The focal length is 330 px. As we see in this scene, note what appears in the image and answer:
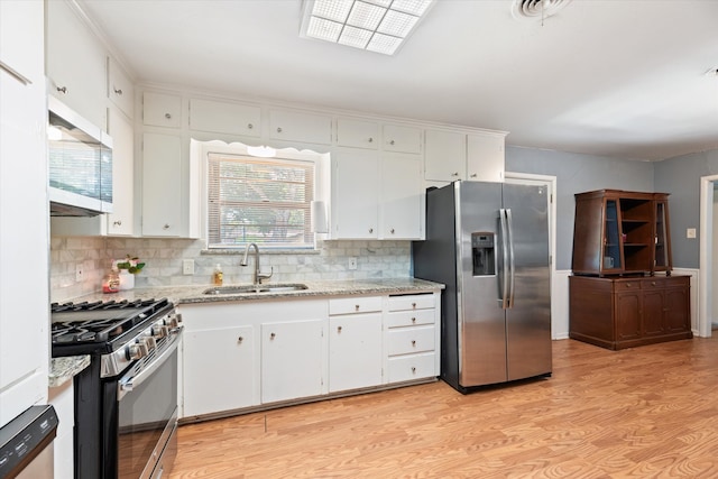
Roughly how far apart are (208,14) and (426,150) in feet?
7.01

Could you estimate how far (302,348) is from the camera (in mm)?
2502

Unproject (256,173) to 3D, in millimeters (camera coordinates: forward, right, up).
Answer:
(3027, -949, 612)

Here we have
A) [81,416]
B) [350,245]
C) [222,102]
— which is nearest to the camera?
[81,416]

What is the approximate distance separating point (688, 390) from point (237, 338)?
12.1 ft

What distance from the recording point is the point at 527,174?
4.14 m

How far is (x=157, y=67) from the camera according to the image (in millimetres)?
2264

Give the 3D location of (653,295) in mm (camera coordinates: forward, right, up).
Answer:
(4066, 3657, -697)

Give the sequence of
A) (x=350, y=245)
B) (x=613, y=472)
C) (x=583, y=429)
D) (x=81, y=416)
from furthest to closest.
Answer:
(x=350, y=245)
(x=583, y=429)
(x=613, y=472)
(x=81, y=416)

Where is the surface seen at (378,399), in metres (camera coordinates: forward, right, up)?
(2.62, 0.16, -1.28)

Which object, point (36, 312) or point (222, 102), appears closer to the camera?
point (36, 312)

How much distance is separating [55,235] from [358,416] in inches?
85.2

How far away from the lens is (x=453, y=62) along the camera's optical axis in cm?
221

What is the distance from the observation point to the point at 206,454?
195 cm

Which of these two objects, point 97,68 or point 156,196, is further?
point 156,196

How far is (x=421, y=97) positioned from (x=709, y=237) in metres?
4.53

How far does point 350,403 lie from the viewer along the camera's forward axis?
2574mm

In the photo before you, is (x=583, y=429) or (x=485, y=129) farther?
(x=485, y=129)

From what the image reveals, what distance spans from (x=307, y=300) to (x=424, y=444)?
4.06 feet

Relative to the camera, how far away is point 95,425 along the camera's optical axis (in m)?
1.13

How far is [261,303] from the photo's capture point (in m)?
2.39

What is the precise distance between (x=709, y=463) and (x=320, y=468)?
2.18 metres

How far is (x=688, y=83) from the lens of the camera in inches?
97.7
